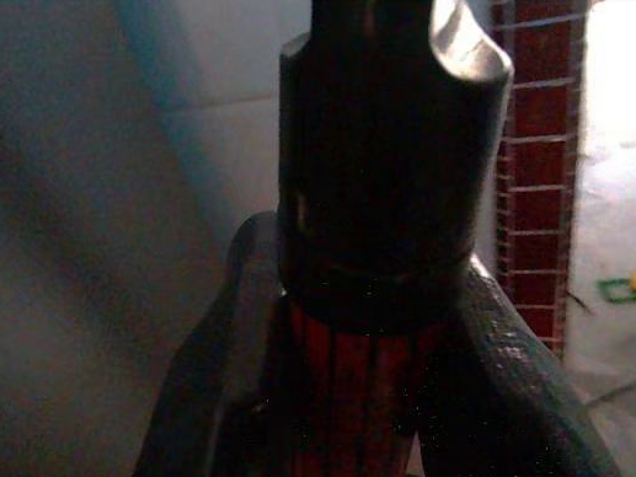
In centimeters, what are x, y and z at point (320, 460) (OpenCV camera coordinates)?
(0.0, 3.5, 8.1)

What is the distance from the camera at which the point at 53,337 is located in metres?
0.305

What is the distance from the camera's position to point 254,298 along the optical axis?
0.068 m

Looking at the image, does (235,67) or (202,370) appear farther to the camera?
(235,67)

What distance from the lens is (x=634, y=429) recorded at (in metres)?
0.879

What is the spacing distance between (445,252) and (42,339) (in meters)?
0.302

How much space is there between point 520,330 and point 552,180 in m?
0.417

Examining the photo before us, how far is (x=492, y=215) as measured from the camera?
487 mm

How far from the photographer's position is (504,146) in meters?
0.433

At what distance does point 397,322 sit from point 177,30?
1.524 feet

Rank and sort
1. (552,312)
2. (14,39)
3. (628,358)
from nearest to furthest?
(14,39), (552,312), (628,358)

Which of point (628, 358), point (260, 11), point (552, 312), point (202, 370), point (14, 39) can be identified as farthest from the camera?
point (628, 358)

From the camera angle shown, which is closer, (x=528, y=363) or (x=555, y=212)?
(x=528, y=363)

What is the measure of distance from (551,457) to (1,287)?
0.957 feet

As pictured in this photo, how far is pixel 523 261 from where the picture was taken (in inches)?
19.60

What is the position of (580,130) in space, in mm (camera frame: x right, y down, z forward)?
(214, -88, 408)

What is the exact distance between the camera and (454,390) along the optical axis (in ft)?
0.216

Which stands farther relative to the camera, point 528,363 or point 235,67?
point 235,67

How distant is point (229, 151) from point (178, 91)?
0.258 ft

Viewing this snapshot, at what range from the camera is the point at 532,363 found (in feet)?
0.200

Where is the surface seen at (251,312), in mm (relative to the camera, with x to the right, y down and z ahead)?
(-9, 10, 65)

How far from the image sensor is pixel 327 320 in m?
0.063
